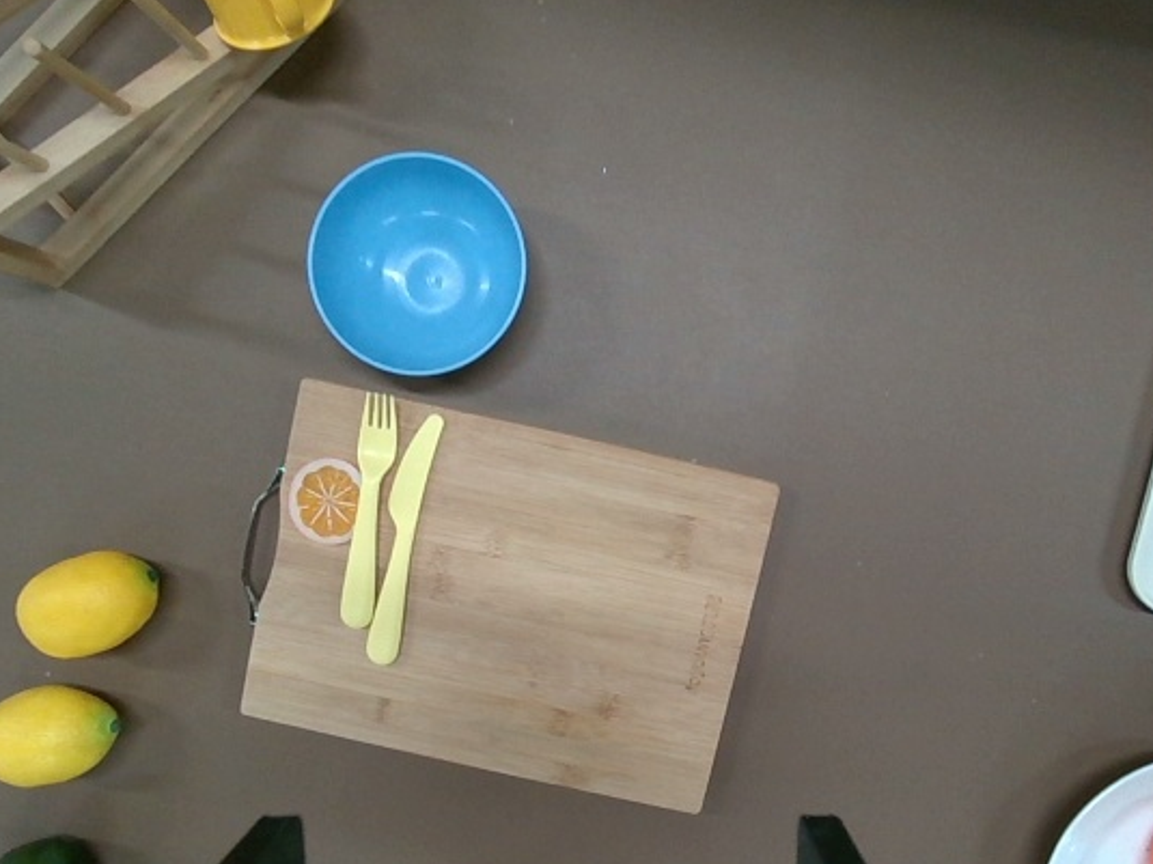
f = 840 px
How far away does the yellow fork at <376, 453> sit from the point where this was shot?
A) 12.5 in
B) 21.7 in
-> B) 21.7 in
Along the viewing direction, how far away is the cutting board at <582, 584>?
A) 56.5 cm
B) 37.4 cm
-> A) 56.5 cm
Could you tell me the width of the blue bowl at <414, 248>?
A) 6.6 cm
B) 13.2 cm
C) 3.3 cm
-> B) 13.2 cm
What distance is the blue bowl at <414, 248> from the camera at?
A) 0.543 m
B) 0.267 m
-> A) 0.543 m
